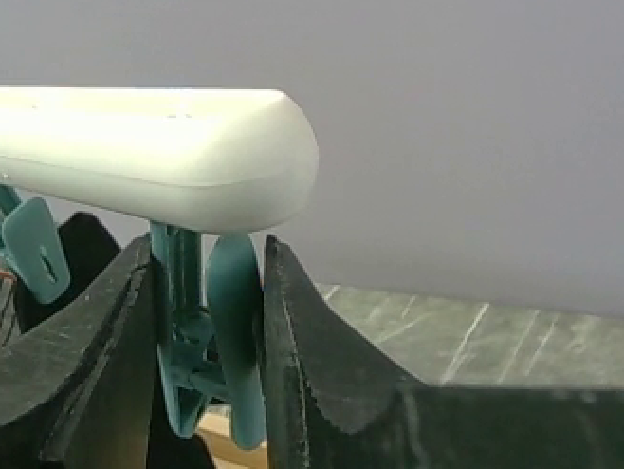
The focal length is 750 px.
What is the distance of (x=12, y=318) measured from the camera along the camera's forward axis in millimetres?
377

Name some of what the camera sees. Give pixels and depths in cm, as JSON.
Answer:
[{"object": "teal clip", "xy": [207, 331], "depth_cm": 14.1}]

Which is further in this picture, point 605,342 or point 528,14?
point 605,342

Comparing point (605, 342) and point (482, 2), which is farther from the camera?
point (605, 342)

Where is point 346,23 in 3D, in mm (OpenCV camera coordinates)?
(26, -163, 571)

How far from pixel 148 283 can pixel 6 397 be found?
0.052 metres

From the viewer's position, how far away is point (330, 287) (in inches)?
31.43

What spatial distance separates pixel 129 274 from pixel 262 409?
47 mm

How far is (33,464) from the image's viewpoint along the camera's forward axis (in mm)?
61

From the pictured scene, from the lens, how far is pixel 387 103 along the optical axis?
61.5cm

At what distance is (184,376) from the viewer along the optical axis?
148 millimetres

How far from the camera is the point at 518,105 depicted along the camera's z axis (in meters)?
0.583

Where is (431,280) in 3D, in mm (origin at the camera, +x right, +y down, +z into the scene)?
(116, 43, 758)

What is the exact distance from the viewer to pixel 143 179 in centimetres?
11.2

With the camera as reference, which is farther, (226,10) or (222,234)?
(226,10)

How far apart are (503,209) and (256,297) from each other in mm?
557

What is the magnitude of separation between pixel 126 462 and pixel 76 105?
67 mm

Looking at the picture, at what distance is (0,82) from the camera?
734mm
